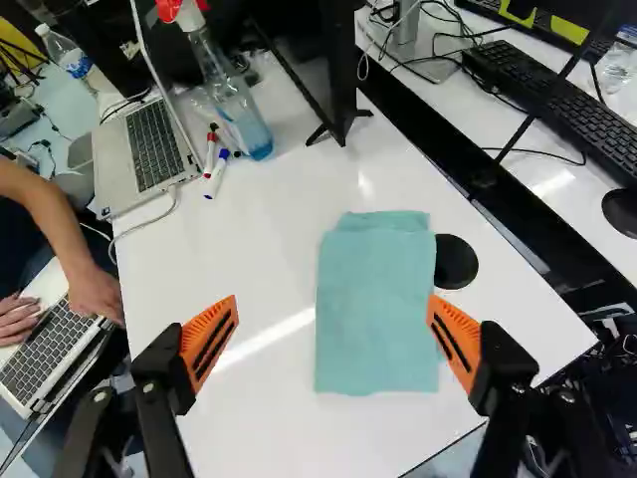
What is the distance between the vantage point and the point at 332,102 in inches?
14.10

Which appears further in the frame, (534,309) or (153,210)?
(153,210)

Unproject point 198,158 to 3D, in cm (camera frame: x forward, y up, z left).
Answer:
(46.2, 17.5, 25.2)

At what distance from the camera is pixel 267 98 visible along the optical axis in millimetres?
562

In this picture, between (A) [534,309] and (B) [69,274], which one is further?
(B) [69,274]

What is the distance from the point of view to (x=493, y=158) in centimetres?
41.3

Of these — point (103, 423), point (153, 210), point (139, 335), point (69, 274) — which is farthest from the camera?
point (69, 274)

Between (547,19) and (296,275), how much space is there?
0.78 meters

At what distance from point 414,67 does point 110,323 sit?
36.01 inches

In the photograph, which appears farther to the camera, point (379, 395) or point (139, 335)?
point (139, 335)

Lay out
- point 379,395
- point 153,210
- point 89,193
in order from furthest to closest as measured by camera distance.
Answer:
point 89,193 > point 153,210 > point 379,395

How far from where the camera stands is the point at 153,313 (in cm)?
38.4

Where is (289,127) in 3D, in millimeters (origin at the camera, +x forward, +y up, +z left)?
(515, 262, 84)

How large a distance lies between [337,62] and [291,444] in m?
0.49

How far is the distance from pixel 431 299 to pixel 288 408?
255 millimetres

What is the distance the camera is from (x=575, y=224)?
1.150 feet

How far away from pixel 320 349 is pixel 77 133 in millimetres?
2810

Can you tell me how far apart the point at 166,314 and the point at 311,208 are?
294mm

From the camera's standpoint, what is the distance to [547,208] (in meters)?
0.37

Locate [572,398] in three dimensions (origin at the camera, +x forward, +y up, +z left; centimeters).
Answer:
(9.5, -6.3, -10.2)

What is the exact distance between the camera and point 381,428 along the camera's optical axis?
0.29 meters

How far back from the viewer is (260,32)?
1.901 feet

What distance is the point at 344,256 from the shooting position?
1.195 ft
